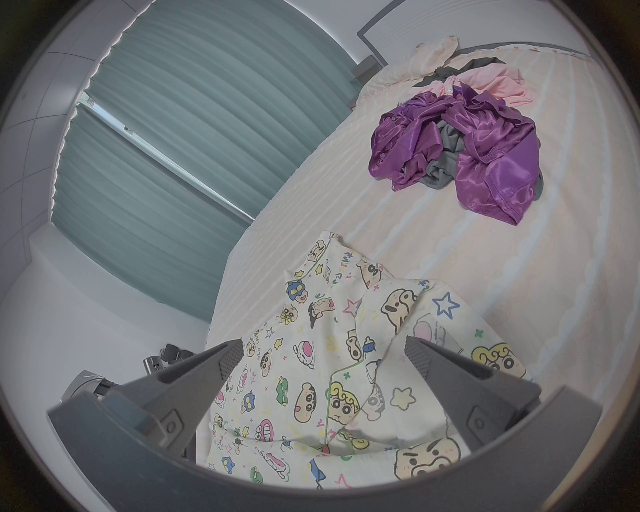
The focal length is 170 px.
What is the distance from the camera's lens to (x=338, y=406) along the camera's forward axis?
0.487 ft

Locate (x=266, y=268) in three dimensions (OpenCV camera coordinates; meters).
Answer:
(-0.170, 0.040, 0.537)

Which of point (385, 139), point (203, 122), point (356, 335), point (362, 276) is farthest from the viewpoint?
point (203, 122)

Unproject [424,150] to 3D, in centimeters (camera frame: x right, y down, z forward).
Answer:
(15.1, -15.3, 20.0)

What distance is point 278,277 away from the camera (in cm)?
44.0

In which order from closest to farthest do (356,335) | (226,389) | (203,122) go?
(356,335) → (226,389) → (203,122)

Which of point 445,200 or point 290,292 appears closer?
point 445,200

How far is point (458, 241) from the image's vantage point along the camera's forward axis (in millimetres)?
166

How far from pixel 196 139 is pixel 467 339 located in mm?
1790

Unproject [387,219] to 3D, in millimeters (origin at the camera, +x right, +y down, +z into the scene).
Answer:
(111, -61, 270)

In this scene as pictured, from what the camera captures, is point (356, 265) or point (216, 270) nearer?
point (356, 265)

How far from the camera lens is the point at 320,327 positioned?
23.2 cm

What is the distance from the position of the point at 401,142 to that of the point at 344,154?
0.433 meters

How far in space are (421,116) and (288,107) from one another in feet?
4.855

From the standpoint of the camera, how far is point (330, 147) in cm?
81.8

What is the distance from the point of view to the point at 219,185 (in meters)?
1.299

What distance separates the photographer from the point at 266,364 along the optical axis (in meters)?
0.289

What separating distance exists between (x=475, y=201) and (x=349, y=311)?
0.211m

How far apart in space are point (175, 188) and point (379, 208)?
1.744 metres

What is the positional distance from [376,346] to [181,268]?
6.931 feet

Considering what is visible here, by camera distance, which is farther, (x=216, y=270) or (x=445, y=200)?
(x=216, y=270)

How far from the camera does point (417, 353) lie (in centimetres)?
7.7

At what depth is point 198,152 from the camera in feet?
3.616
